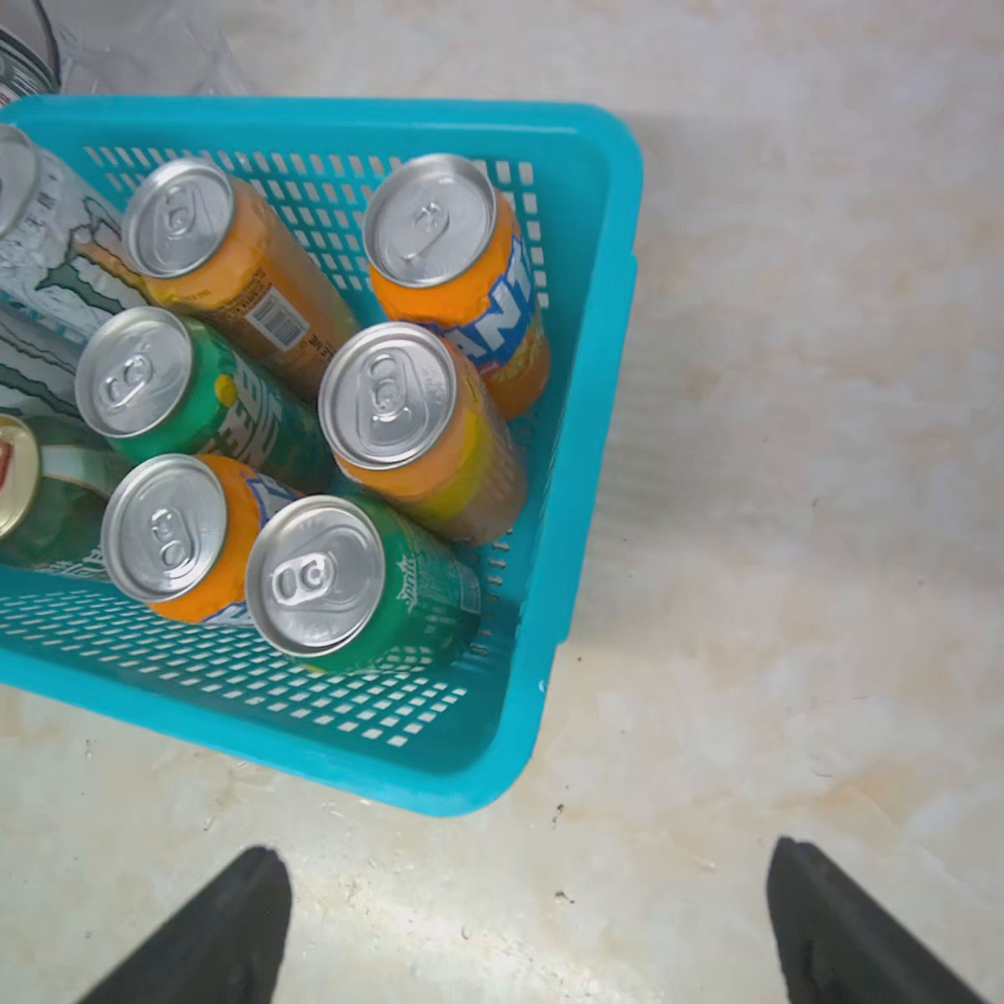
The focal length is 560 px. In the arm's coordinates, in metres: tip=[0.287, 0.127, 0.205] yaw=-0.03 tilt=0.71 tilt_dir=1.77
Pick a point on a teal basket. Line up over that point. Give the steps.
Teal basket: pixel (422, 740)
Going straight down, the gripper lands at: (608, 730)
Error right in the image ≈ -0.065 m
Error up in the image ≈ 0.003 m
Image right, in the arm's axes = (cos(yaw), sin(yaw)) = (cos(-0.03), sin(-0.03)) = (1.000, -0.030)
Image up, in the arm's axes = (-sin(yaw), cos(yaw)) = (0.030, 1.000)
Move = error right × image right + error up × image up = -0.065 × (1.000, -0.030) + 0.003 × (0.030, 1.000) = (-0.065, 0.005) m
Target = tip + move = (0.287, 0.127) + (-0.065, 0.005) = (0.222, 0.132) m
Distance to move = √((-0.065)² + 0.005²) = 0.065 m
Lined up before moving (within 0.02 m)? 0.065 ≥ 0.02, so no
